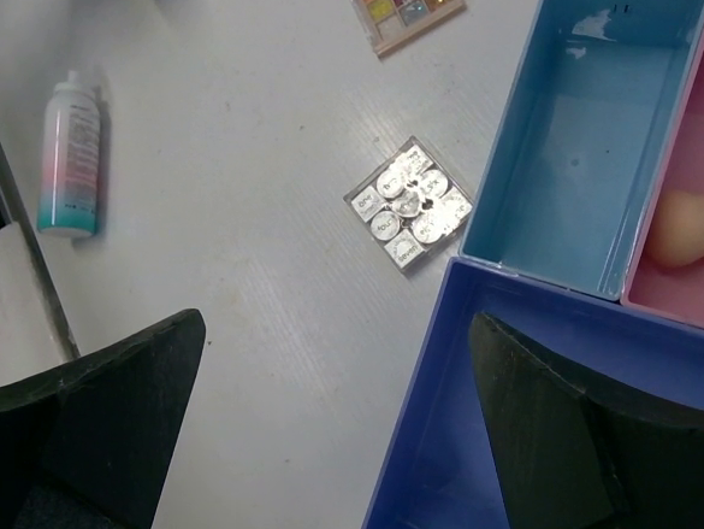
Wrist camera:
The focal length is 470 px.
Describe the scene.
A gripper with two dark fingers looks down on a whitish surface. On the right are light blue, pink and dark blue trays, with a tan rounded object in the pink one. A clear square case of silvery pieces sits near the middle, with a white, pink and teal bottle on the left and part of a multicoloured palette at the top.
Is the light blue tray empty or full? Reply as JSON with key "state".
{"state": "empty"}
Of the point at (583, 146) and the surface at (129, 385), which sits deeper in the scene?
The point at (583, 146)
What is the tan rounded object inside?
The pink tray
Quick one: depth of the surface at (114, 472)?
9.7 centimeters
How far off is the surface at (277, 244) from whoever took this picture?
35.8 centimeters
